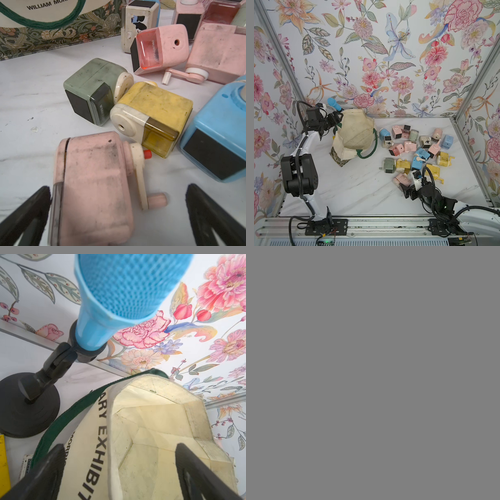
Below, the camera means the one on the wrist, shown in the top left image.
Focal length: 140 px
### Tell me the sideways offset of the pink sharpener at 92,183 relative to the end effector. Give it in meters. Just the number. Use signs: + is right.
-0.019

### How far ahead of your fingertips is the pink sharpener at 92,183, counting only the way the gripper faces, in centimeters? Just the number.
1.1

